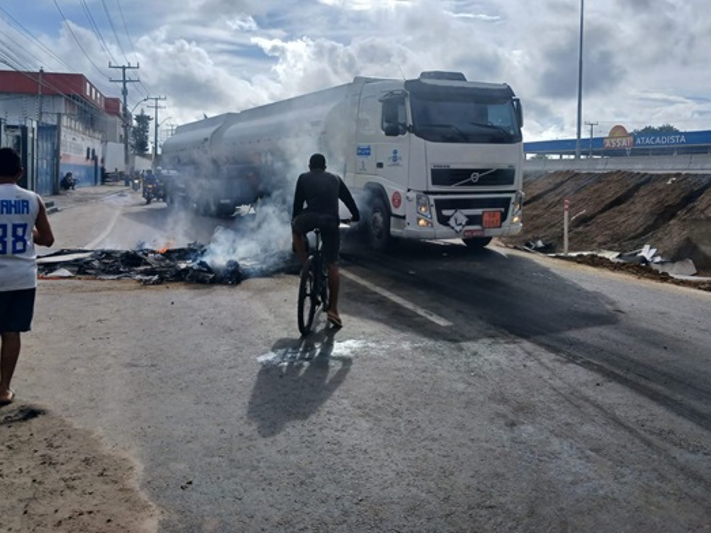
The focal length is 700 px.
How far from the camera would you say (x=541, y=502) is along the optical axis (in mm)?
3628

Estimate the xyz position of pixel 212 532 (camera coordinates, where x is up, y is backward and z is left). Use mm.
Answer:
(-1251, -3306, 672)

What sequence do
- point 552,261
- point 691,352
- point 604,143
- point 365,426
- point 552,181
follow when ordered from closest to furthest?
point 365,426 → point 691,352 → point 552,261 → point 552,181 → point 604,143

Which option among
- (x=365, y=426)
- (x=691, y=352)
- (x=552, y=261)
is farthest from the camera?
(x=552, y=261)

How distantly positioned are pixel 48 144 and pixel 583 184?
32.2 metres

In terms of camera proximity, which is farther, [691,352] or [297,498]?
[691,352]

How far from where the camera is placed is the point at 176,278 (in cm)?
1033

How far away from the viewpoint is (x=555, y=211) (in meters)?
21.3

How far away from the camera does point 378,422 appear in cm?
471

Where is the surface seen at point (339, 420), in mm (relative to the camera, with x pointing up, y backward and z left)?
(-1040, -4731, 110)

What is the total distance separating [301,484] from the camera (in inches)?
150

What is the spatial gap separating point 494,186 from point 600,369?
6.87 metres

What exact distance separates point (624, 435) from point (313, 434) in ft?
6.59

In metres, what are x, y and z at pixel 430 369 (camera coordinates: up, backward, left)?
(-0.86, -5.90, -0.63)

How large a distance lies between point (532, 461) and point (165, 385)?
9.39 feet

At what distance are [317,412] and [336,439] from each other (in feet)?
1.63

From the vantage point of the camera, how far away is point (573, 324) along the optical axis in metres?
7.67

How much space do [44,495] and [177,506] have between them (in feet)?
2.32

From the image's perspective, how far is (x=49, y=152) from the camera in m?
42.0

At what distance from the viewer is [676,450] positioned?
4307 mm

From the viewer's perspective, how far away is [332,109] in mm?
15135

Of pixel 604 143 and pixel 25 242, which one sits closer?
pixel 25 242

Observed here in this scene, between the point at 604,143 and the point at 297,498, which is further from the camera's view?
the point at 604,143
